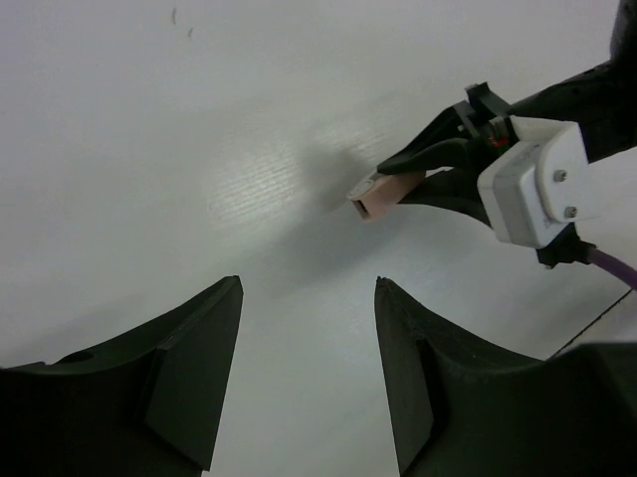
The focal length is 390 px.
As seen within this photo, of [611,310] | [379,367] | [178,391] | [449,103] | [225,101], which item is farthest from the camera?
[611,310]

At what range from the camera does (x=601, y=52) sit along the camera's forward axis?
508mm

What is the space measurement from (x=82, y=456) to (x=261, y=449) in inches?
12.51

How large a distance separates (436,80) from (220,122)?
0.763ft

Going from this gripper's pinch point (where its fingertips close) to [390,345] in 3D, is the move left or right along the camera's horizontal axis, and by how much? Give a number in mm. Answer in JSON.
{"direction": "right", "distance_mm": 27}

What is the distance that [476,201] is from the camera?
267 millimetres

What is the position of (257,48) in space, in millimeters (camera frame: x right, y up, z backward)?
(-57, 167, -338)

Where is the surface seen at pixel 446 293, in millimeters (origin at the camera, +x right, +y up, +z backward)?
(131, -58, -412)

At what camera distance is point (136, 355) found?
0.08 metres

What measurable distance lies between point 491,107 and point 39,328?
1.143 feet

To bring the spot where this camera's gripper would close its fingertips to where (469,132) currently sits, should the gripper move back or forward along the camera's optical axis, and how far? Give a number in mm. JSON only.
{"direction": "forward", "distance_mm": 96}

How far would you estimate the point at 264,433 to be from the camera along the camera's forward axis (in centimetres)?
33.8

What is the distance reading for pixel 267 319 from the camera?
340mm

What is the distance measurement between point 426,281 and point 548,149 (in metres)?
0.24

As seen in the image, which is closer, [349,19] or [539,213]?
[539,213]

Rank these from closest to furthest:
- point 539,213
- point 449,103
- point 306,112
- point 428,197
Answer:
point 539,213, point 428,197, point 306,112, point 449,103

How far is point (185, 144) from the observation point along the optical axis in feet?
1.04

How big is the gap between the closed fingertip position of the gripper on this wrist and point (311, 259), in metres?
0.21

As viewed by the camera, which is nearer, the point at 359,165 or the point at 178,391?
the point at 178,391

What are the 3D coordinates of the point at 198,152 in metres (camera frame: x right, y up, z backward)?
(-0.102, 0.071, -0.320)

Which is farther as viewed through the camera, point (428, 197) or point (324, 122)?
point (324, 122)

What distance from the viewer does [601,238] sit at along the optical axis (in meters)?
0.51

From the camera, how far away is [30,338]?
10.85 inches

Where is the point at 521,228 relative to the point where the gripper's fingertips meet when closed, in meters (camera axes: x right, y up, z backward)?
(0.102, 0.024, -0.036)

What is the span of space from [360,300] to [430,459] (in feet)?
0.98

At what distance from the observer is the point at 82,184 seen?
0.29 meters

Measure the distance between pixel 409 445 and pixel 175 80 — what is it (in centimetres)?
31.5
